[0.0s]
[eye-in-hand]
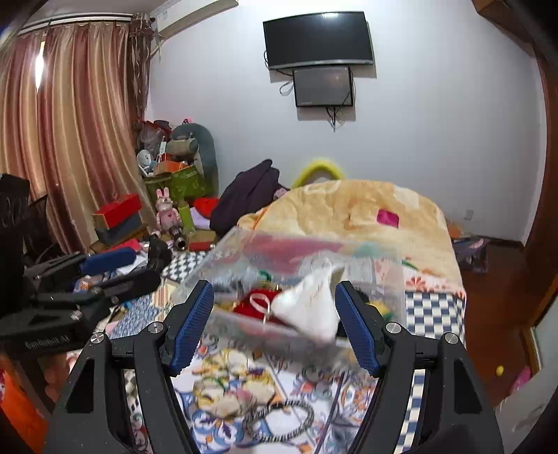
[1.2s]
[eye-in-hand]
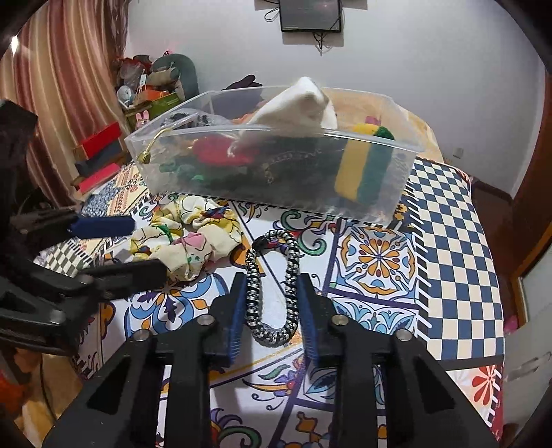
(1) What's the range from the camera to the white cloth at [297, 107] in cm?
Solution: 11
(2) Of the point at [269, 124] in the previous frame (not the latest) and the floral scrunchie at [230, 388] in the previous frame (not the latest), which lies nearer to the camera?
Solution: floral scrunchie at [230, 388] in the previous frame (not the latest)
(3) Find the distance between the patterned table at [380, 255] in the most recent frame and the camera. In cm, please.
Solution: 14
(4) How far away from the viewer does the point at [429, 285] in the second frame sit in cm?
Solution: 12
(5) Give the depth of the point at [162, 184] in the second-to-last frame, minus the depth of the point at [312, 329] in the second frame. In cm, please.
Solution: 145
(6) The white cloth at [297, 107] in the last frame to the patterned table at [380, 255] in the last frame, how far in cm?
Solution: 11
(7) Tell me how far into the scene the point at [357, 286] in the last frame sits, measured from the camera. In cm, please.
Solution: 13
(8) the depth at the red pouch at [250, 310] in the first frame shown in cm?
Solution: 24
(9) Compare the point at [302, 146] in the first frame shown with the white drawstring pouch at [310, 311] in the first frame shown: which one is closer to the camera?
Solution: white drawstring pouch at [310, 311] in the first frame shown
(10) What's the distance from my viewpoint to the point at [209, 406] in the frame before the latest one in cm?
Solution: 15
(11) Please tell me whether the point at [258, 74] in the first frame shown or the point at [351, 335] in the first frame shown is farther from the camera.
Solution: point at [258, 74] in the first frame shown
